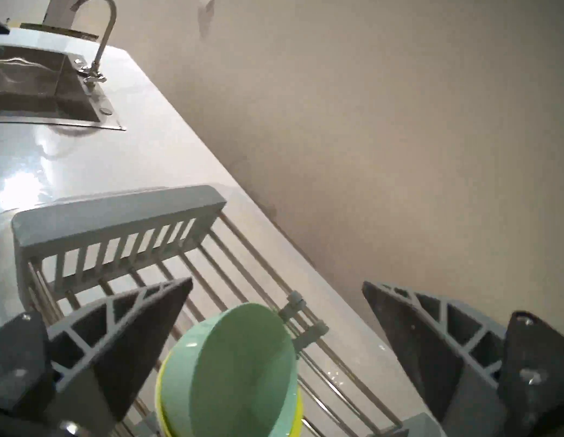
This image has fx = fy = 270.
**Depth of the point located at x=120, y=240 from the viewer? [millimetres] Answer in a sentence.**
The point located at x=120, y=240 has a depth from the camera of 232 millimeters.

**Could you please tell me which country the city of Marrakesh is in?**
Marrakesh is in Morocco.

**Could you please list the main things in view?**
Sink, faucet, counter, dish rack, bowl, gripper fingers

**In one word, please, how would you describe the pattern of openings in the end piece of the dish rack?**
Slatted

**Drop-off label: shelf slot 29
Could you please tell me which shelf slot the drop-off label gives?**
The label gives shelf slot 29.

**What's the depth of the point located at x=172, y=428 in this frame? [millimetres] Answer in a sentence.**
The distance between the lens and the point located at x=172, y=428 is 144 millimeters.

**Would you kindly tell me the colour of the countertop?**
The countertop is white.

